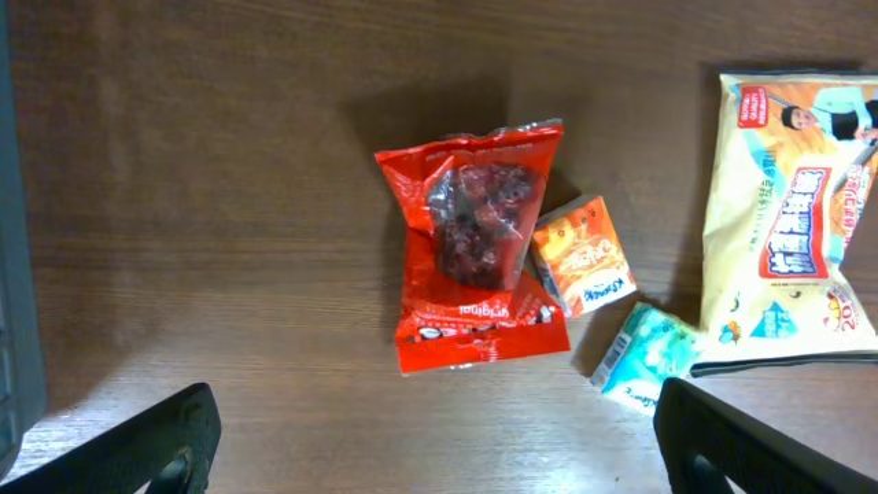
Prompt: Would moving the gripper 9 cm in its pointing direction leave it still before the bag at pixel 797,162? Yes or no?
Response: yes

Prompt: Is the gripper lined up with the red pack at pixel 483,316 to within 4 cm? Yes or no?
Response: no

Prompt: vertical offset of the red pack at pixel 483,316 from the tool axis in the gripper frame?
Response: 8.4 cm down

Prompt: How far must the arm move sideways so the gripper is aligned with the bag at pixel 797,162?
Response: 24.7 cm to the right

